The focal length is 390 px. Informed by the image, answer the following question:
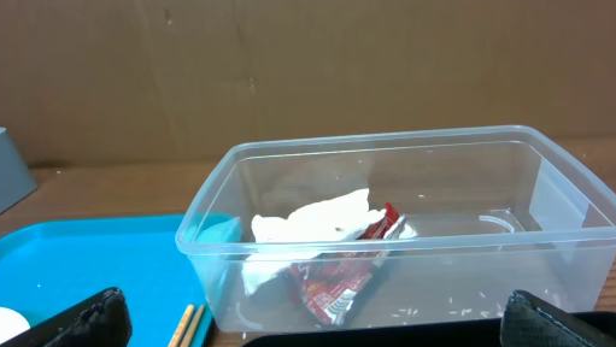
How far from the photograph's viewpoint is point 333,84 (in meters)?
0.58

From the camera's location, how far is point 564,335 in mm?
72

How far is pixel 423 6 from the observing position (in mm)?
518

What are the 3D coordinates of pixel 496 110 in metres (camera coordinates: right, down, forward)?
(0.281, -0.095, 0.577)

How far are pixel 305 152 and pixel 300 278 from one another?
0.540 ft

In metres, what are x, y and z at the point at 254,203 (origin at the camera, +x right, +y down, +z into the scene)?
(-0.060, 0.033, 0.449)

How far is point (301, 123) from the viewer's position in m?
0.62

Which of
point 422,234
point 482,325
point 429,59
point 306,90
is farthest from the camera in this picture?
point 306,90

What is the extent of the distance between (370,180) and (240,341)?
210 millimetres

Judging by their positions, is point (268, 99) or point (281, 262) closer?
point (281, 262)

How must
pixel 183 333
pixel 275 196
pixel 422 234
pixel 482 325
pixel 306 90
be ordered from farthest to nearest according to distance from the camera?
pixel 306 90 → pixel 275 196 → pixel 422 234 → pixel 183 333 → pixel 482 325

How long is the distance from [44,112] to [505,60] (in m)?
0.74

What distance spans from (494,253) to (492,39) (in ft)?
1.25

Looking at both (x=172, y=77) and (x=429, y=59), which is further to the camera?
(x=172, y=77)

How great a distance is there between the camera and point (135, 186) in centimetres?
60.7

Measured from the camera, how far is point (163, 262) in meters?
0.42

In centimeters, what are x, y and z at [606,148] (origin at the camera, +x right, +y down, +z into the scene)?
(42.3, -3.5, 54.1)

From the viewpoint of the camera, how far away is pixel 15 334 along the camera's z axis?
332 mm

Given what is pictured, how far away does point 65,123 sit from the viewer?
66.6 cm

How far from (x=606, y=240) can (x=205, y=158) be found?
565 mm

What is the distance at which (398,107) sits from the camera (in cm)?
59.1

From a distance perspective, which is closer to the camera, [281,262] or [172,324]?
[281,262]

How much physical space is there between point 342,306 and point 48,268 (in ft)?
1.12
